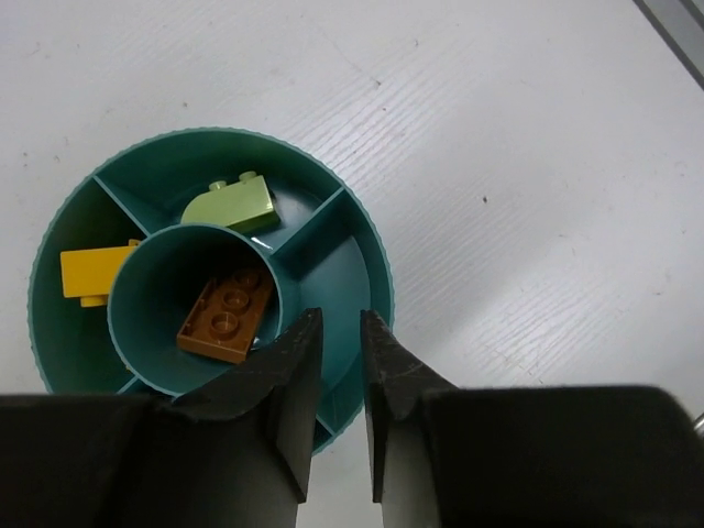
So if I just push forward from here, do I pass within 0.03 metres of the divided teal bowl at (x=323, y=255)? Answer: No
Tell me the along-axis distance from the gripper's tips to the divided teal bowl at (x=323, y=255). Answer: Around 80 millimetres
